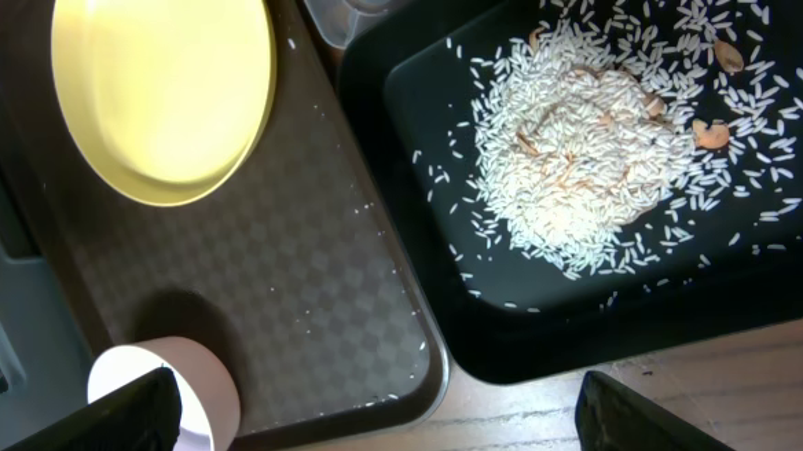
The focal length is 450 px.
### What's the horizontal offset of the small white cup from the tool tip in this view?
Something like 0.115 m left.

### How much lateral travel brings the tool tip in line with the dark brown serving tray near [261, 270]?
From here, 0.078 m left.

### Tell me whether the black tray near [406, 76] is left or right of the end effector.
I'd say right.

### What is the forward (approach-axis) distance from the jaw tips to the dark brown serving tray near [261, 270]?
0.203 m or so.

### wrist cam says up or down from the gripper axis for the black tray near [406, 76]?
Shift up, then it points at the black tray near [406, 76].

### Can you tell how far the small white cup is from the camera?
The camera is 0.312 m from the small white cup.

